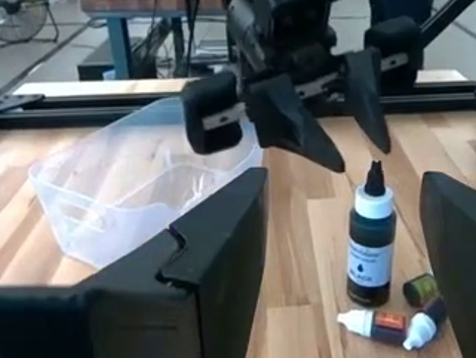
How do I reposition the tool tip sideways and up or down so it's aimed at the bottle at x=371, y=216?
Right: 1.3 inches, down: 5.2 inches

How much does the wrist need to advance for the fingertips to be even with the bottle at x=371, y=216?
8.0 inches

